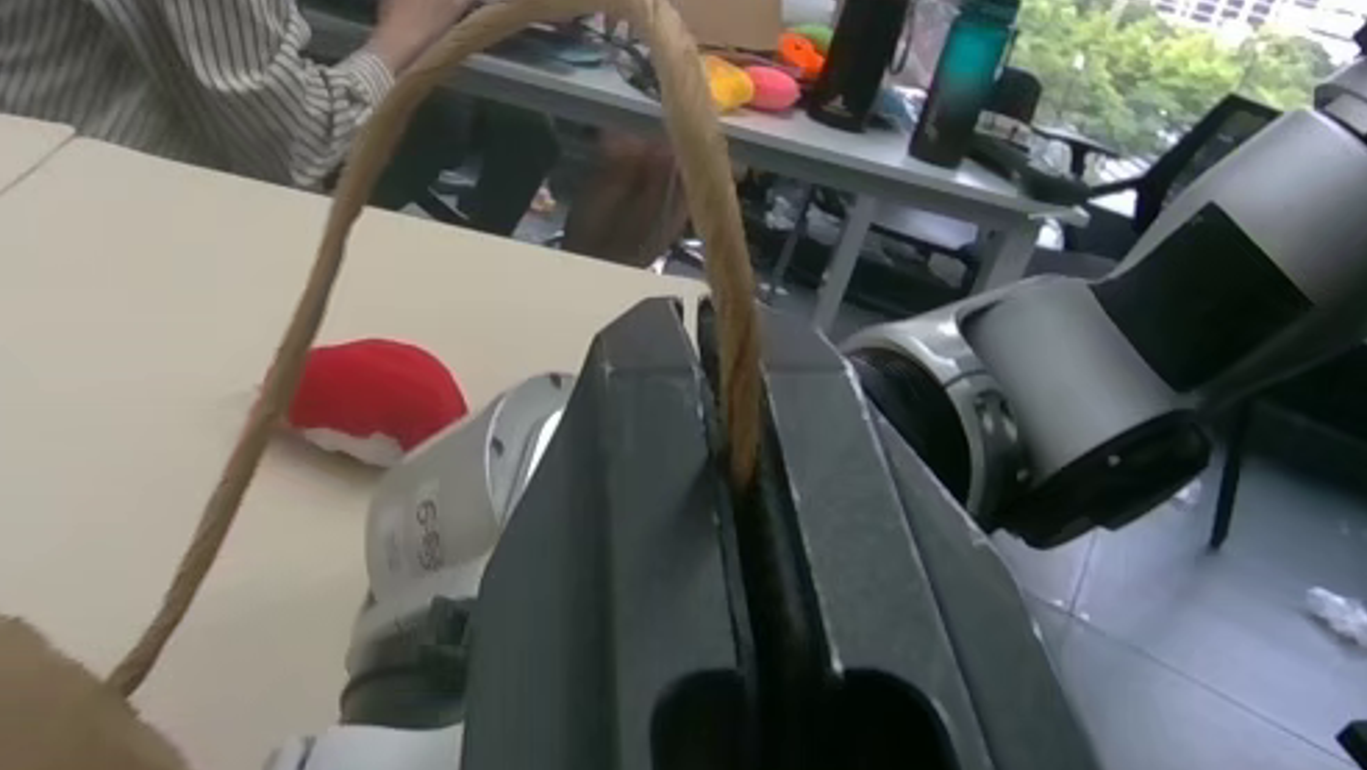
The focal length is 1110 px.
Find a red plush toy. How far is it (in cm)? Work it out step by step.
Position in the image: (370, 398)
Edges: (362, 460), (401, 342)
Apparent size = sqrt((401 - 362)**2 + (460 - 342)**2) = 124 px
True size ~ 5.0 cm
Distance from the camera = focal length * true size / apparent size = 1110 * 5.0 / 124 = 44.8 cm
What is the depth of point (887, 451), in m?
0.071
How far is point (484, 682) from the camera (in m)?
0.061
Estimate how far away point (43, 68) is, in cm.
90.4
